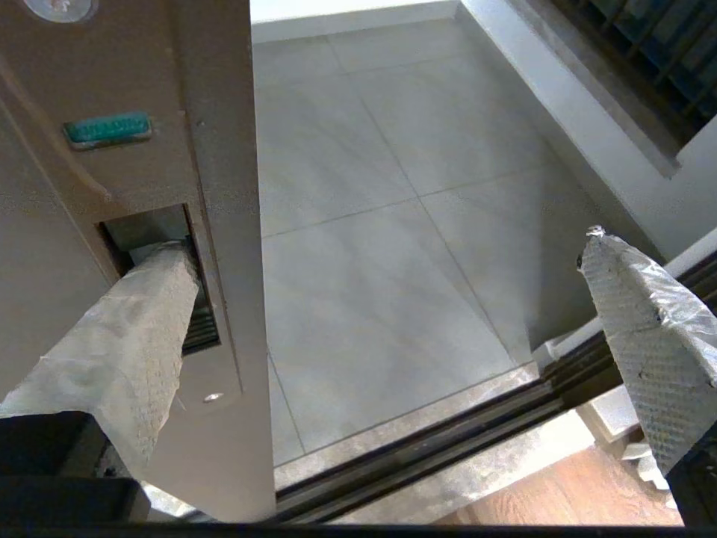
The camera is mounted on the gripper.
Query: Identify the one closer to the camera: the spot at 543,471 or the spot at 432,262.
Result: the spot at 543,471
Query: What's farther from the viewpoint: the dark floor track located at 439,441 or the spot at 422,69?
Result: the spot at 422,69
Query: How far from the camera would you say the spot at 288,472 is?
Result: approximately 1.15 m
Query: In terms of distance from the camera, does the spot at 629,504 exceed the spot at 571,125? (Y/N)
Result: N
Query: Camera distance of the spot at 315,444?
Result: approximately 1.21 m
